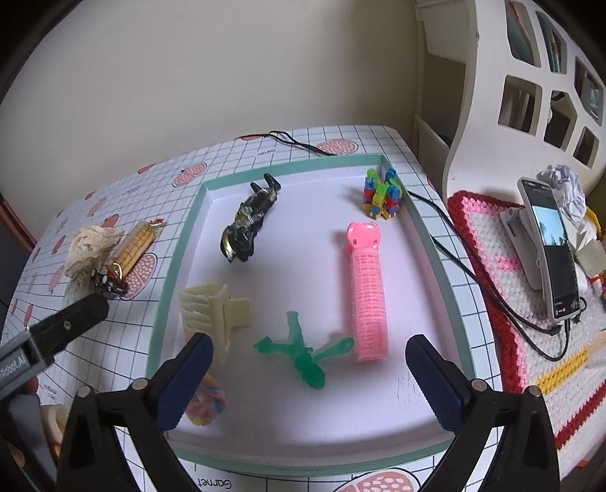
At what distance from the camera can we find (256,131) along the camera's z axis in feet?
1.507

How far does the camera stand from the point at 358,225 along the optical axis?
0.180 meters

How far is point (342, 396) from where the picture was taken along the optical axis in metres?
0.140

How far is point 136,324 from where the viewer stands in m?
0.191

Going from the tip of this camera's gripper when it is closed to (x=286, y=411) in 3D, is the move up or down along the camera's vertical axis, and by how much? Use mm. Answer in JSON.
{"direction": "down", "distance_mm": 63}

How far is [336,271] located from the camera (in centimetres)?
19.5

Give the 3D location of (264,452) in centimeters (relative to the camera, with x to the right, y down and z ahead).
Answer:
(-2.9, 12.7, 12.1)

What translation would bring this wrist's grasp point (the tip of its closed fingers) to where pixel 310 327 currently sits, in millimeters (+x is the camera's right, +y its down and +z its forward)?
(1, 9, 42)

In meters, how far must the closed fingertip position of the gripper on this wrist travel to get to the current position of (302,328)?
0.044

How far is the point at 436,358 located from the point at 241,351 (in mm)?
138

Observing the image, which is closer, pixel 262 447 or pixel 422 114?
pixel 262 447

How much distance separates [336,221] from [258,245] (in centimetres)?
8.0

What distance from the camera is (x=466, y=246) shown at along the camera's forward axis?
19.8 centimetres

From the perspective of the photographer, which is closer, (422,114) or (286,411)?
(286,411)

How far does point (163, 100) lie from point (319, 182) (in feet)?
1.514

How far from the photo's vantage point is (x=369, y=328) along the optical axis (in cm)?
14.2

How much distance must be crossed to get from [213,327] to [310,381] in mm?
72

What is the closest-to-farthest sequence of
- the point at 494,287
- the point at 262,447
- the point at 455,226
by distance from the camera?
the point at 262,447 < the point at 494,287 < the point at 455,226

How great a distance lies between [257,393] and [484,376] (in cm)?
17.5

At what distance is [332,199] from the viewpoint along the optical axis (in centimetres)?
24.8

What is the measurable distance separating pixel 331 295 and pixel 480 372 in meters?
0.141

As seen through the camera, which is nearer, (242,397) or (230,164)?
(242,397)

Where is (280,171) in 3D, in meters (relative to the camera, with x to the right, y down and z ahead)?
(-0.032, -0.114, 0.262)

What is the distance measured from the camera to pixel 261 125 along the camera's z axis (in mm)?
447

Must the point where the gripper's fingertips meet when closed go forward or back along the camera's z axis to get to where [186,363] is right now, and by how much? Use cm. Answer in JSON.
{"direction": "back", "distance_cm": 5.2}

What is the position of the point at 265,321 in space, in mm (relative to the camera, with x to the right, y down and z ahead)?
(-33, 43, 178)

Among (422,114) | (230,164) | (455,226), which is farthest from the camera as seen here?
(422,114)
